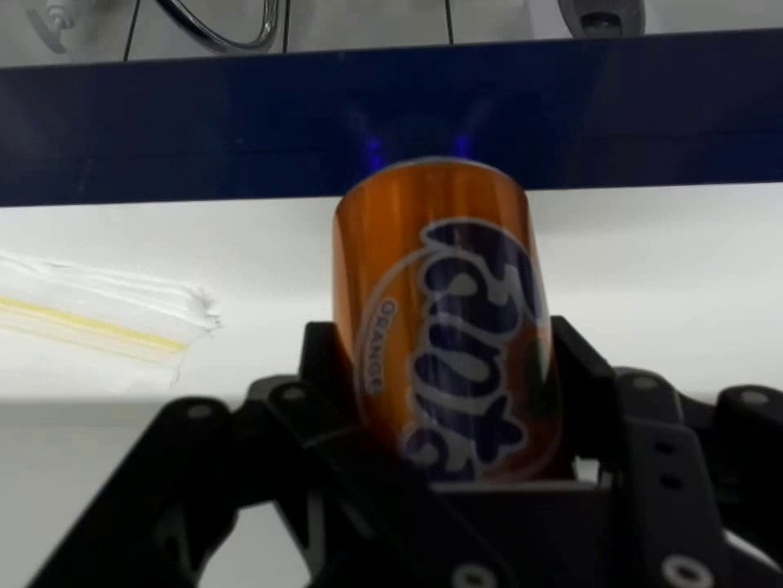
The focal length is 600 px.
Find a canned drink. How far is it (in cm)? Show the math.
Position in the image: (442, 318)
Endpoints: (338, 342), (547, 311)
Size in pixels = √((547 - 338)² + (342 - 311)²) = 211 px
Actual size ≈ 5.0 cm
Distance from the camera = focal length · actual size / size in pixels = 600 · 5.0 / 211 = 14.2 cm
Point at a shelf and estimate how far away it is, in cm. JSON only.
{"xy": [695, 278], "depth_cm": 26.3}
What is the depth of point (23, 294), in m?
0.28
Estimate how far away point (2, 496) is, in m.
0.51
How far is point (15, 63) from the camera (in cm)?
76.3
